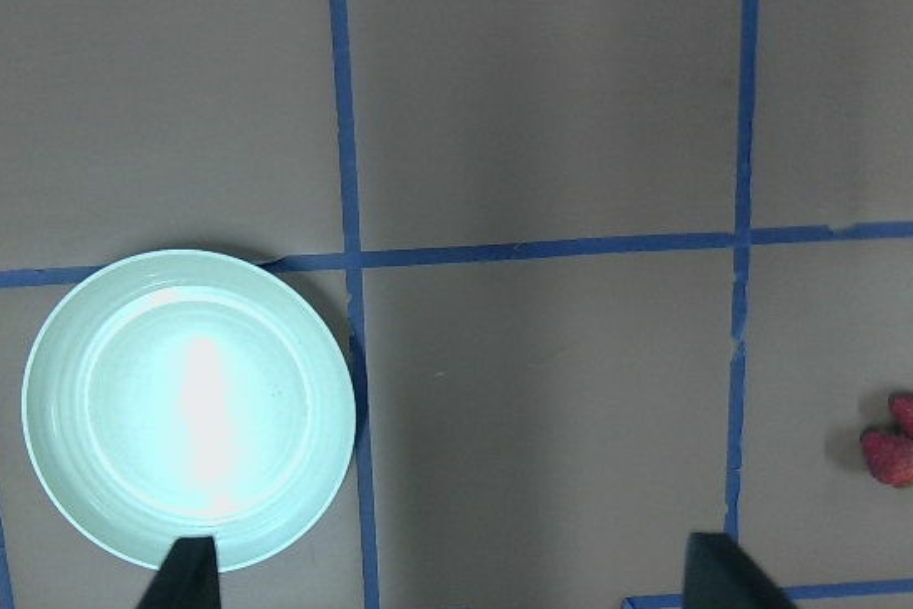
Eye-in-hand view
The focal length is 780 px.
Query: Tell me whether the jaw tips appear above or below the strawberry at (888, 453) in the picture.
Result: The jaw tips appear below the strawberry at (888, 453) in the picture.
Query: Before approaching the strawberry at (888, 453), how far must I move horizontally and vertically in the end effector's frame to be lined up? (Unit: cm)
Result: The gripper should go 29.0 centimetres to the right and 8.1 centimetres down.
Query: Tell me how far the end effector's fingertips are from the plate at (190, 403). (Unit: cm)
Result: It measures 35.0 centimetres.
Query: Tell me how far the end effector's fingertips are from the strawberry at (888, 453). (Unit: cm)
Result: It measures 44.0 centimetres.
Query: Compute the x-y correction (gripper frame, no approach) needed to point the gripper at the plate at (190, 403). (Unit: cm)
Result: Aligning the claw with the plate at (190, 403) in the gripper's own frame takes 14.4 centimetres to the left and 5.0 centimetres down.
